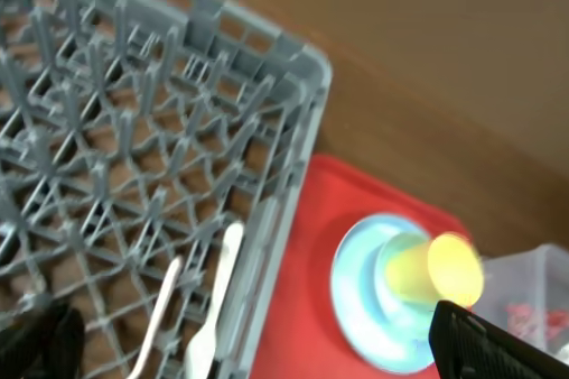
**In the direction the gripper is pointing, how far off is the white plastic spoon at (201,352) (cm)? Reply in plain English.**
Approximately 15.6 cm.

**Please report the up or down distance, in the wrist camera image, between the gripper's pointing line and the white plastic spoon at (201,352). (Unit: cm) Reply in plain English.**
Nudge it 19.8 cm down.

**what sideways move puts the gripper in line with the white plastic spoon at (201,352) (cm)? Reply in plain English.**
That's 4.9 cm to the left.

